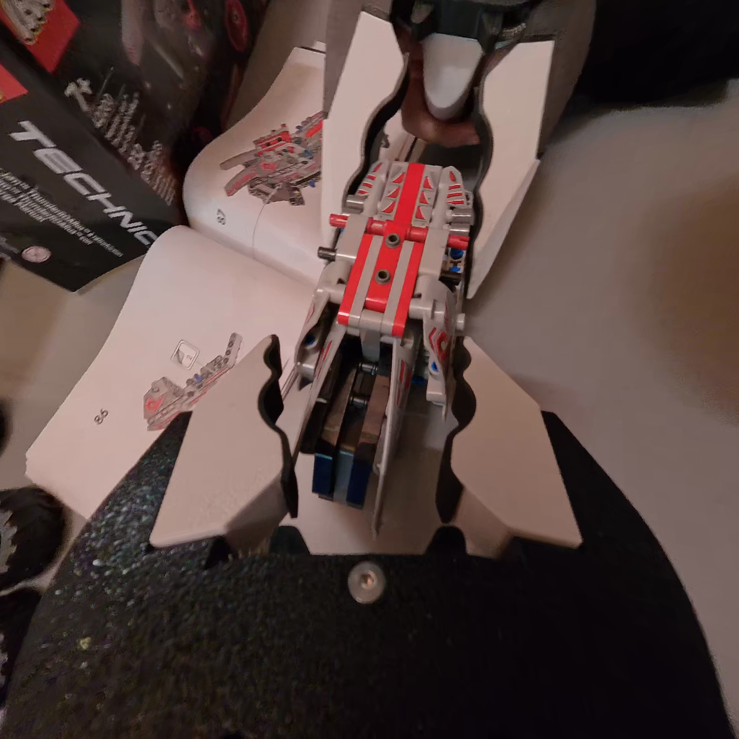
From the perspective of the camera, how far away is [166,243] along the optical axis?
213 mm

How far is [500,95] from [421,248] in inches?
3.02

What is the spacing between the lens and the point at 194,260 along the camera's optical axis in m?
0.214

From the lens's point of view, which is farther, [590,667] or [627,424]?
[627,424]

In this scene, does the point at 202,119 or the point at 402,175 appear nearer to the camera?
the point at 402,175

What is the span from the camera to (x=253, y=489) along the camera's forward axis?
2.70 inches

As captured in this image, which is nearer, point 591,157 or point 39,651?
point 39,651

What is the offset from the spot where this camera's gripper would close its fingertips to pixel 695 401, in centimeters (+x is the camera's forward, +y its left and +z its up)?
(2.9, -19.1, -3.3)

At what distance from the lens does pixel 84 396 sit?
0.683 feet

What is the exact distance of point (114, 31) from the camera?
14.9 cm

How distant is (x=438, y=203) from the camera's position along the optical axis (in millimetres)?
141

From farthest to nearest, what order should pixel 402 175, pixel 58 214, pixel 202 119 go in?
1. pixel 202 119
2. pixel 58 214
3. pixel 402 175

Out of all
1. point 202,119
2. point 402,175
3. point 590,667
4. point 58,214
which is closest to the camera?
point 590,667

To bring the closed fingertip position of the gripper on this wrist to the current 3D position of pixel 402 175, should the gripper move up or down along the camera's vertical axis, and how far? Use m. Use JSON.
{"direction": "up", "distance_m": 0.078}

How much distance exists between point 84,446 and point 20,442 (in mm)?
48

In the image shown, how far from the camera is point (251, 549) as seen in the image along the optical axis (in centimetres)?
6.7

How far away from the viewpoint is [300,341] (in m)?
0.120

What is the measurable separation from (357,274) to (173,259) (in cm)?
16.8

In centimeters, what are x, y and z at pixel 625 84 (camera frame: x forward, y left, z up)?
(21.0, -17.3, 19.3)

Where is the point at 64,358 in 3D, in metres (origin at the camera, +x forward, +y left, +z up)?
(0.216, 0.213, 0.008)

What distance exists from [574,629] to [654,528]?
0.607 ft

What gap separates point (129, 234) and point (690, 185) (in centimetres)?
37.6

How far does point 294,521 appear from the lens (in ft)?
0.599

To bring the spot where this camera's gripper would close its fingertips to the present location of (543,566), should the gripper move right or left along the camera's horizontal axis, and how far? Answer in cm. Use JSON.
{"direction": "right", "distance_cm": 3.1}

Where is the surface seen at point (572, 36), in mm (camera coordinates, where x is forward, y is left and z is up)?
(122, -80, 131)

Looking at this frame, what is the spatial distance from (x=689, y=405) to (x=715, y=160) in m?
0.173

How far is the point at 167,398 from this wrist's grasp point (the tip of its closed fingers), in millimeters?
145
